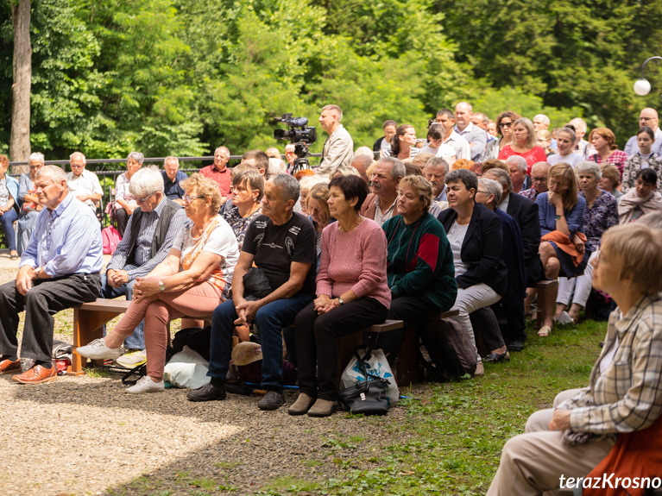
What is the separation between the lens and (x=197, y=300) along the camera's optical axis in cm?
583

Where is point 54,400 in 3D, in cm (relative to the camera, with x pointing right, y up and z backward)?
(-182, -101, -549)

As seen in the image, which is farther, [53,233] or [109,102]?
[109,102]

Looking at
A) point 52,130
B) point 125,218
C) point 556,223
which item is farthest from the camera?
point 52,130

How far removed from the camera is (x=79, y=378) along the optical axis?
20.3 feet

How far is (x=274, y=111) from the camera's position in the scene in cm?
2307

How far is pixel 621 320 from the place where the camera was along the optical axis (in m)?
2.85

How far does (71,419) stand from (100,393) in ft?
2.11

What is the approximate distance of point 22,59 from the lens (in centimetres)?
1792

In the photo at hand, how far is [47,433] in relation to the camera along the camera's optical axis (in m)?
4.77

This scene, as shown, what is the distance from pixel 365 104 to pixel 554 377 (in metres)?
19.6

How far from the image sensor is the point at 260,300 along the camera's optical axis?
5.50 m

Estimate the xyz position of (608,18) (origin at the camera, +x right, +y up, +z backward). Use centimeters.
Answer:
(1012, 836, -3066)

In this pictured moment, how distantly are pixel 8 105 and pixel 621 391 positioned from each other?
2094 cm

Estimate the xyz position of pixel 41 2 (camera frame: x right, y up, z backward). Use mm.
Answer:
(-6674, 5678, -19205)

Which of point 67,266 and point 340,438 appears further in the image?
point 67,266

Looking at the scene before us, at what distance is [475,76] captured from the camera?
31359 millimetres

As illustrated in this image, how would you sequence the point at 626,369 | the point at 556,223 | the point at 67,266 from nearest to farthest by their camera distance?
the point at 626,369
the point at 67,266
the point at 556,223

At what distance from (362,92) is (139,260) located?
61.5 feet

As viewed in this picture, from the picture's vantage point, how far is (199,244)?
5.95 metres

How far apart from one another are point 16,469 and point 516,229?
14.2 feet

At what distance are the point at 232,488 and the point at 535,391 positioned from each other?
256cm

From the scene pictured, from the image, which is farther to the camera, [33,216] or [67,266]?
[33,216]
